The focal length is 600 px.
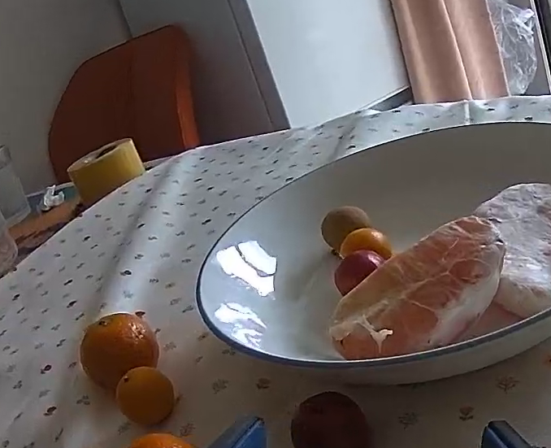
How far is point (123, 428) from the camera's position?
256mm

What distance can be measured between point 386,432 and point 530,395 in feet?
0.170

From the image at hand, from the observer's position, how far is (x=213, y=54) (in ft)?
3.884

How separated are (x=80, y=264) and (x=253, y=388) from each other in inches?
10.91

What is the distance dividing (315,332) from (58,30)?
1.344 m

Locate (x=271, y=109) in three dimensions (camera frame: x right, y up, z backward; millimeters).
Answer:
(-10, 214, -1122)

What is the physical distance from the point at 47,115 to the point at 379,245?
1298mm

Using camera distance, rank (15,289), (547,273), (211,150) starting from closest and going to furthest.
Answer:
(547,273) → (15,289) → (211,150)

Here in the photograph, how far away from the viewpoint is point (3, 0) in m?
1.276

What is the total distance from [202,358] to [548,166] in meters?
0.197

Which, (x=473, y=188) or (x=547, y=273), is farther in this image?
(x=473, y=188)

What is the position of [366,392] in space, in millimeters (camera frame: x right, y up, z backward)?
(34, -63, -220)

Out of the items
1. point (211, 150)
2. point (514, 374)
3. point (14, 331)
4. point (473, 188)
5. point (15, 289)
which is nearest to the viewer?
point (514, 374)

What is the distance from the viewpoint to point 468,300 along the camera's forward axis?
204 mm

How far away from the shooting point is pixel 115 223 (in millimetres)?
536

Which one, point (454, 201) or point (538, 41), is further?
point (538, 41)

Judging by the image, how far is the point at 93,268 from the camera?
0.457 m

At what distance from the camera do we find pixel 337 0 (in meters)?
1.140

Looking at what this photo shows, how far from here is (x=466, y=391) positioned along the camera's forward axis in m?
0.201

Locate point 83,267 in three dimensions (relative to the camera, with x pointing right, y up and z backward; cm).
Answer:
(-15.5, -3.2, -46.9)

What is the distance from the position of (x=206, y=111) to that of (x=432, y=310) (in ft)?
3.756

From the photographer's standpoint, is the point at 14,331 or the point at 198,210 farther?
the point at 198,210

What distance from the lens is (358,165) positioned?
348mm
